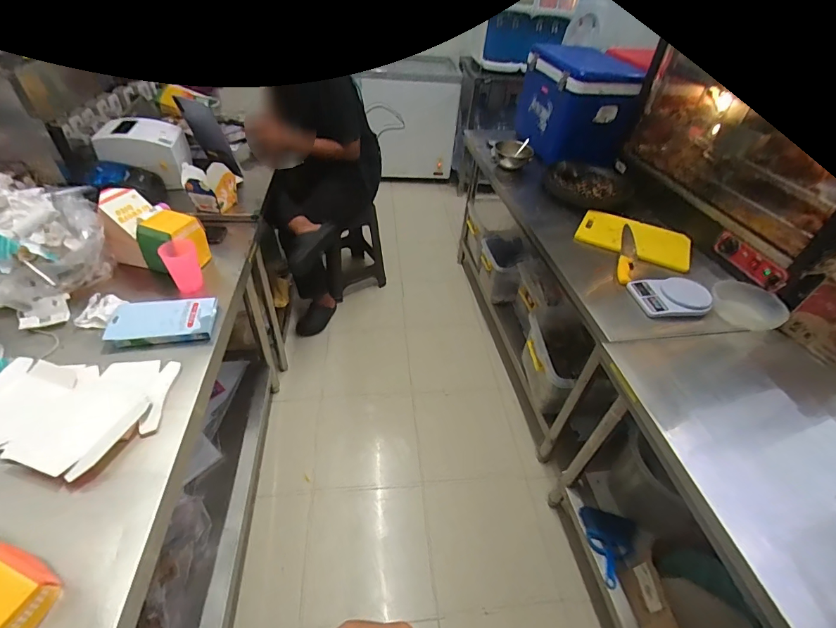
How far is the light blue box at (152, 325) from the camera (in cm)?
89.3
